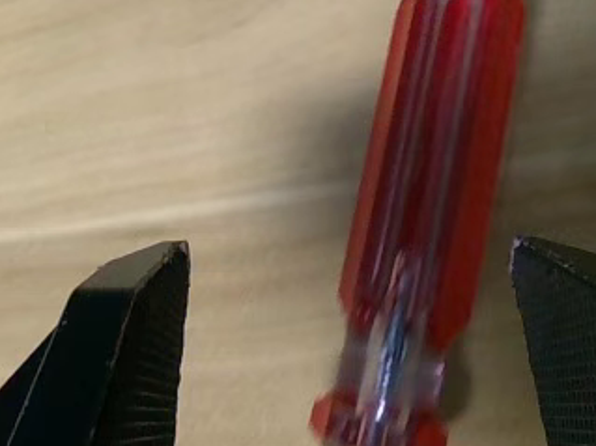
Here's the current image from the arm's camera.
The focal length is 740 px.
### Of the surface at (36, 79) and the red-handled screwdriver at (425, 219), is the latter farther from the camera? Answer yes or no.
No.

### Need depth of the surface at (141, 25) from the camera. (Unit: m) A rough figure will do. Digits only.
0.17

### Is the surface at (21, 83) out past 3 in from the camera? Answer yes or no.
Yes.

